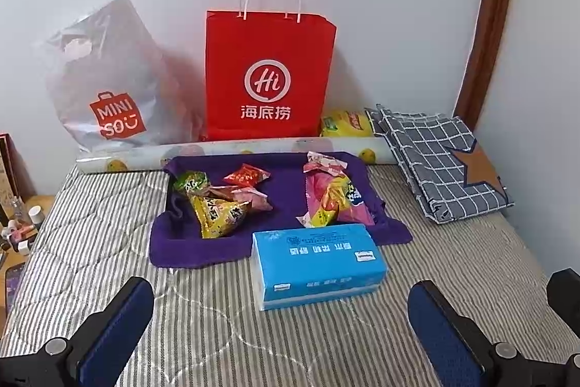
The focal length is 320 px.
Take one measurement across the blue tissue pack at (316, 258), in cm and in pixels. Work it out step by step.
True span ≈ 9.4 cm
Endpoints: (312, 228), (323, 300)
Span in the image = √((323 − 312)² + (300 − 228)²) = 73 px
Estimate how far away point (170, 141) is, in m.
0.572
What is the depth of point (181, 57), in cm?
61.2
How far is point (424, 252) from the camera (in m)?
0.467
